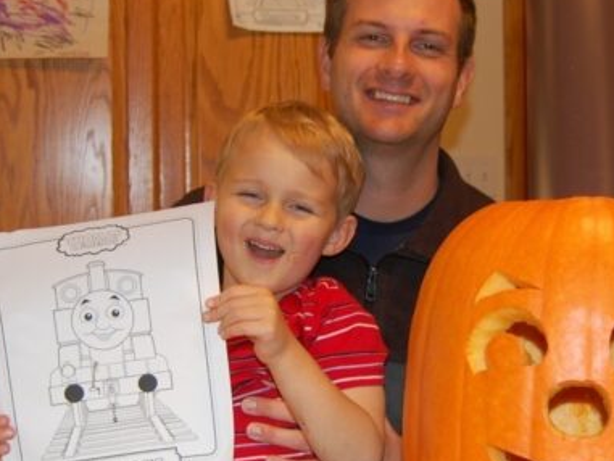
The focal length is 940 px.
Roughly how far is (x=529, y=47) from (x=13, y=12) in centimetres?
146

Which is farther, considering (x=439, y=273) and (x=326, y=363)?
(x=326, y=363)

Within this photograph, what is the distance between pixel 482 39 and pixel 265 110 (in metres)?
1.69

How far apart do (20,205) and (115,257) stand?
4.06 ft

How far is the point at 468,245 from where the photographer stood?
736 millimetres

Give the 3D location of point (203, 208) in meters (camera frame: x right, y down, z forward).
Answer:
(-0.09, -0.02, 0.83)

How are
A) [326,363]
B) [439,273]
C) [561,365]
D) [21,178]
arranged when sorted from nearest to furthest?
[561,365] → [439,273] → [326,363] → [21,178]

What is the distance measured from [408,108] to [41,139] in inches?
35.3

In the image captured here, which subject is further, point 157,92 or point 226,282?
point 157,92

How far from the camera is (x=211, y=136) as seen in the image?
203 centimetres

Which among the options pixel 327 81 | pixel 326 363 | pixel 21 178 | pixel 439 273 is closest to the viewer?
pixel 439 273

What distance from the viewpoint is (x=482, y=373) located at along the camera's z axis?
68cm

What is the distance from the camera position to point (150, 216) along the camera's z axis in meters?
0.82

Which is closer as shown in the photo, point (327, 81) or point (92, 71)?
point (327, 81)

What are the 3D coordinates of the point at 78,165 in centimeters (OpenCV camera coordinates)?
(-48, -14, 198)

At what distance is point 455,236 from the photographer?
2.52 ft

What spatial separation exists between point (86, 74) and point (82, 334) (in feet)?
4.21

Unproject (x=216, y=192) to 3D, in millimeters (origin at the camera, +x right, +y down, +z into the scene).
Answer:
(-100, -42, 1056)

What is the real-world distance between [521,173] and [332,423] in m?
1.92

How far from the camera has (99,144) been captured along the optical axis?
6.53 feet

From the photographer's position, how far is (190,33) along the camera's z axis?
201 cm

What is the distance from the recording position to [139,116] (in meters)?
2.00

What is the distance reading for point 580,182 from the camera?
72 centimetres
